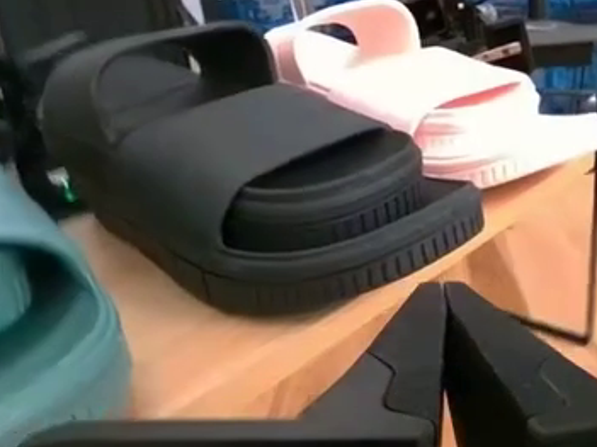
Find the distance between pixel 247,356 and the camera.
About 17 centimeters.
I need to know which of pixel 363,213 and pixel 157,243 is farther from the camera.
Pixel 157,243.
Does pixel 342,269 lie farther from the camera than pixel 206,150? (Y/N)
N.
